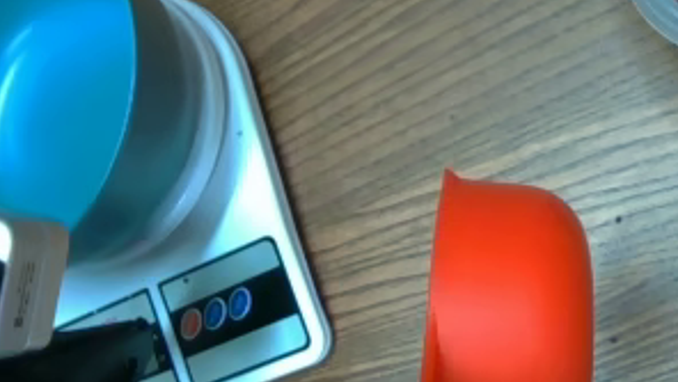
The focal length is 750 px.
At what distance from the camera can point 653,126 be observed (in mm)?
306

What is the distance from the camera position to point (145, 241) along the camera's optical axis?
1.205ft

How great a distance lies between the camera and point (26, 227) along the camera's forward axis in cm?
22.6

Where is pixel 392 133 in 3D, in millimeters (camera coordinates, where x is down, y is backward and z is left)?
(-28, -361, -27)

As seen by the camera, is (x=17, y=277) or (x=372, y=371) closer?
(x=17, y=277)

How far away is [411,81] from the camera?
1.184 ft

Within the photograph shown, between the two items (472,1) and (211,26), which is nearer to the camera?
(472,1)

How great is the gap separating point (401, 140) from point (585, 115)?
0.087m

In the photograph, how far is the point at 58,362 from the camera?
0.899 ft

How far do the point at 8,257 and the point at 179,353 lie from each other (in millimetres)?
166

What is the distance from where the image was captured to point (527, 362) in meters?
0.121

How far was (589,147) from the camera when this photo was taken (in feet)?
1.042

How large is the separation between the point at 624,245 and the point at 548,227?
0.189 meters

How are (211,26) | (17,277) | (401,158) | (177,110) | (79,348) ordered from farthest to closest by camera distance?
(211,26) → (401,158) → (177,110) → (79,348) → (17,277)

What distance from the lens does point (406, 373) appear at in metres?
0.341

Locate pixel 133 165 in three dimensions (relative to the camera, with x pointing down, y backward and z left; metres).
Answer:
(-0.010, -0.310, 0.080)

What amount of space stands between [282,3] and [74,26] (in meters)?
0.104

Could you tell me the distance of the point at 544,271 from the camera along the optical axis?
0.128m

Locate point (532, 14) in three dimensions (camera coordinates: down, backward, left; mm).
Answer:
(-82, -338, -90)

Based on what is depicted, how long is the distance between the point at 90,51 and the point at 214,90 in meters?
0.073

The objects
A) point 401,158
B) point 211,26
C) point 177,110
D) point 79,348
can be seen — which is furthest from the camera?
point 211,26

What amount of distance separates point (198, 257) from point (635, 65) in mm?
223

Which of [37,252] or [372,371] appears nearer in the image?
[37,252]
